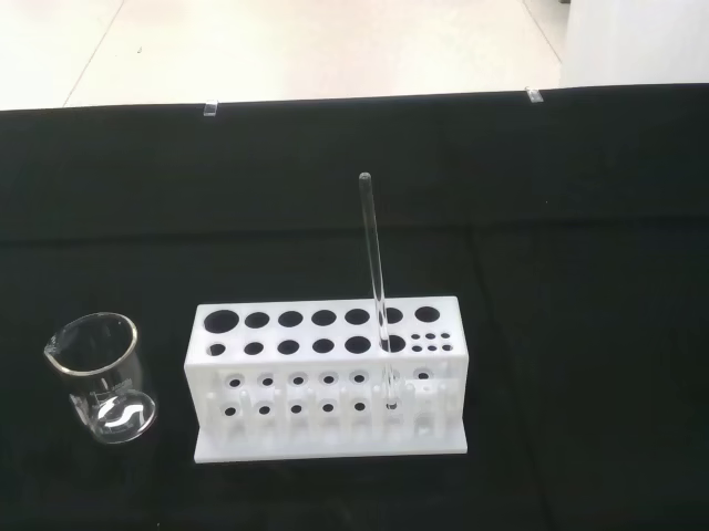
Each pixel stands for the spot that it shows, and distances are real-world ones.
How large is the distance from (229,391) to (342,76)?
225.7 centimetres

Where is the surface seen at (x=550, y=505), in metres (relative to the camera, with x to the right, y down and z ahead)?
(0.151, 0.188, 0.535)

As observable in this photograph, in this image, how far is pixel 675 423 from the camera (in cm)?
59.1

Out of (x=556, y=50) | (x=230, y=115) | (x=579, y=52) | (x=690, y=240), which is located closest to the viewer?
(x=690, y=240)

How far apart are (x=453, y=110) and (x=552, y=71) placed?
1807 mm

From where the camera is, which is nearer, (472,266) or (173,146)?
(472,266)

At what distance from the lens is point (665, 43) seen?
1.250 metres

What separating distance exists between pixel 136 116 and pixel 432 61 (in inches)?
75.56

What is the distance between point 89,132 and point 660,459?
0.843 meters

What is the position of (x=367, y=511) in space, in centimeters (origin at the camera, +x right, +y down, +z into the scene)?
(0.7, 19.3, 53.5)

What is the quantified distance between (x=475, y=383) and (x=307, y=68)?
229.3 cm

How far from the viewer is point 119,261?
768mm

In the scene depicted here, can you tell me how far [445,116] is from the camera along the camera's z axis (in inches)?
39.52

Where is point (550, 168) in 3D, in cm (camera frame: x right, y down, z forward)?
(25.3, -12.9, 89.5)

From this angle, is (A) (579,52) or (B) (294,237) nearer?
(B) (294,237)

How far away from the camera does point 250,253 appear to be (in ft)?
2.540

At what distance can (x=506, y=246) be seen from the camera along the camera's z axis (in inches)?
30.60

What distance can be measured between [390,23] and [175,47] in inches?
36.73

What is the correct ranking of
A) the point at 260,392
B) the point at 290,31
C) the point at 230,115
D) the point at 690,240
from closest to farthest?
the point at 260,392 < the point at 690,240 < the point at 230,115 < the point at 290,31

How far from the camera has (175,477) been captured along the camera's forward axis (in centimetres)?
56.1

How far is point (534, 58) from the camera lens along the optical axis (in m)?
2.732

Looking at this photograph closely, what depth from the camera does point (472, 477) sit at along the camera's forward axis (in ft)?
1.821

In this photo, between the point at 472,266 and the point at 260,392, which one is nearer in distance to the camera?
the point at 260,392
